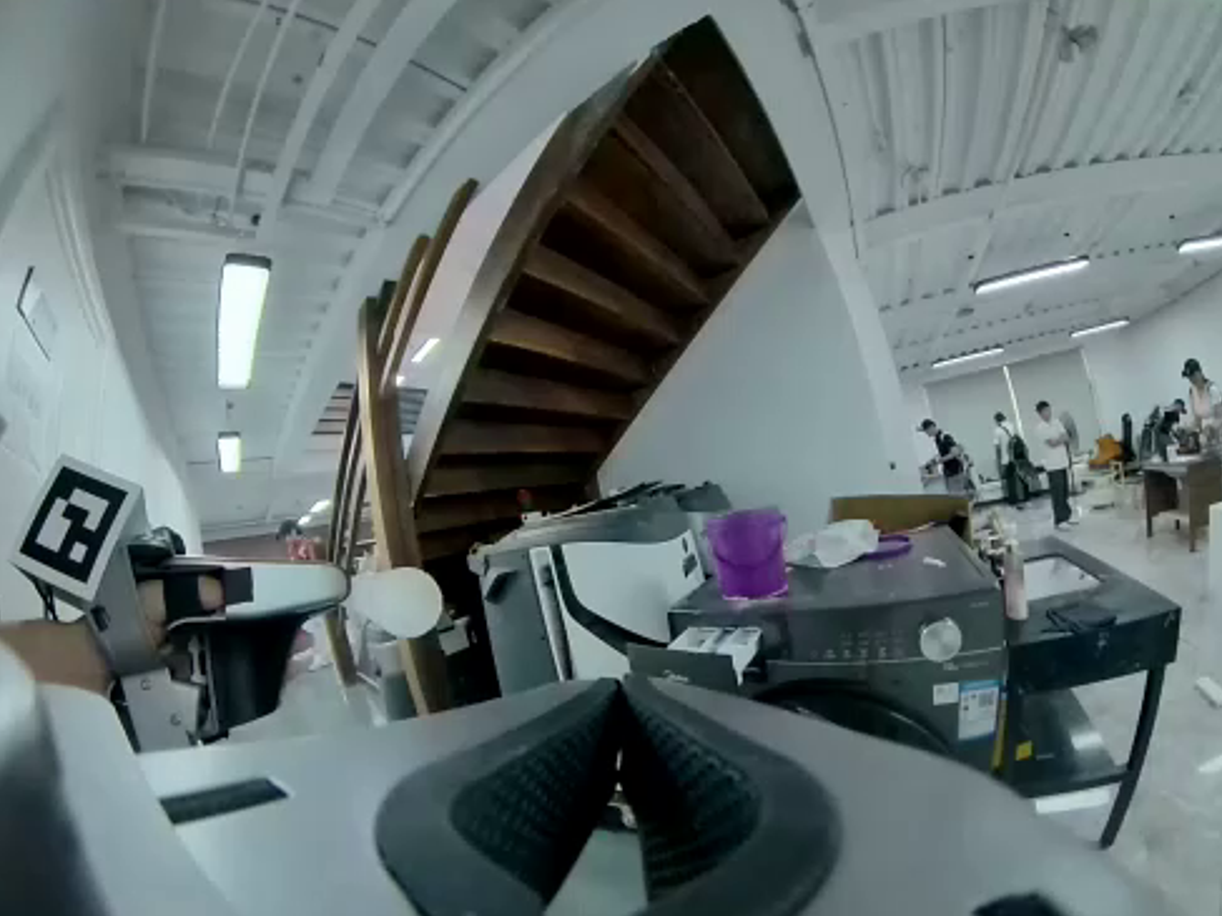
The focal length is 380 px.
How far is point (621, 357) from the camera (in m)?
2.00
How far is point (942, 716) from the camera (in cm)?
46.9
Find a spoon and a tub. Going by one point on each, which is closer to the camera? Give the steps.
Spoon: at (397, 603), depth: about 22.9 cm
Tub: at (746, 553), depth: about 71.5 cm
Depths: 22.9 < 71.5
Closer: spoon
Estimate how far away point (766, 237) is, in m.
1.76
